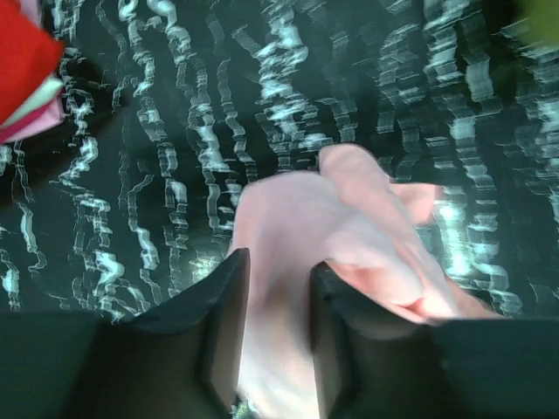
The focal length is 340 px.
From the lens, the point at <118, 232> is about 0.431 metres away.
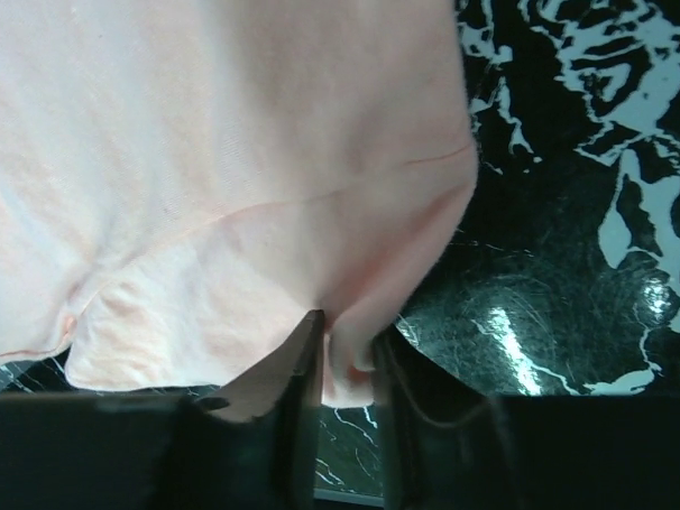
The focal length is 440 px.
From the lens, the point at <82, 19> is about 0.117 metres away.
